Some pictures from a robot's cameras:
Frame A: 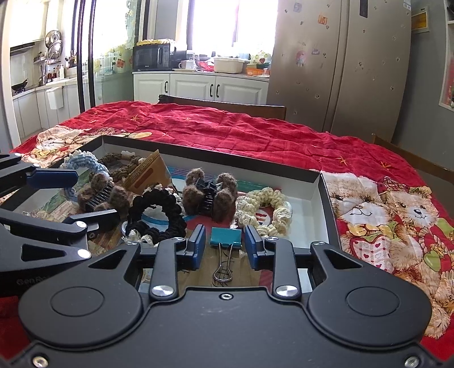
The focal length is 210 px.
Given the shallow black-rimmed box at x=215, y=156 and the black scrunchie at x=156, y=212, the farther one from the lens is the shallow black-rimmed box.
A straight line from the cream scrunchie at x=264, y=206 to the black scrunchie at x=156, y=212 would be 4.3 inches long.
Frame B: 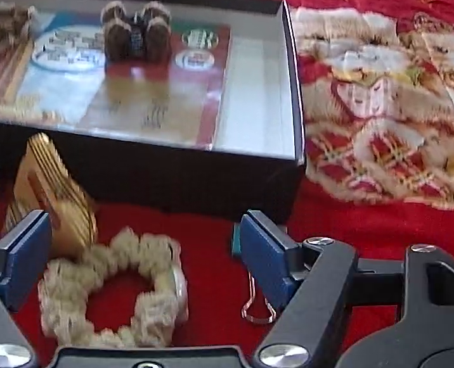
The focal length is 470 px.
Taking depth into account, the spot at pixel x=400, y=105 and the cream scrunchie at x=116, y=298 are 9.7 inches apart.
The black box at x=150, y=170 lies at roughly 8.8 inches from the camera.
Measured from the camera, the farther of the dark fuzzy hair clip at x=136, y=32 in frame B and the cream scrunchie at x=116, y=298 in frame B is the dark fuzzy hair clip.
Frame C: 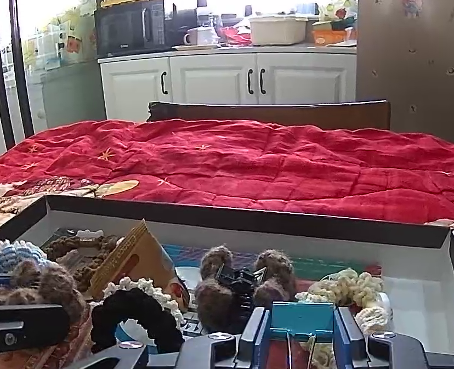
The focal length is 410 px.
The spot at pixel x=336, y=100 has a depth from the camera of 66.3 inches.
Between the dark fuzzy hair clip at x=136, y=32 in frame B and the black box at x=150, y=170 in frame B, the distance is 6.0 inches.
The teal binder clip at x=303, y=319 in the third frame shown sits 5.1 inches from the camera.
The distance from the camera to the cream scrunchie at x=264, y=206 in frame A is 8.7 inches.
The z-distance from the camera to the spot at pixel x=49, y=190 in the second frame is 7.6 inches.
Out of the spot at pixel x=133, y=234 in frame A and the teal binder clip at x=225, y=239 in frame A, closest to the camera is the spot at pixel x=133, y=234 in frame A.
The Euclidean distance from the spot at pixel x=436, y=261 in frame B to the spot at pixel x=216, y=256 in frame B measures 5.6 inches.
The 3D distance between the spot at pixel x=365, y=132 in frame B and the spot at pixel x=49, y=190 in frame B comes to 8.1 inches.
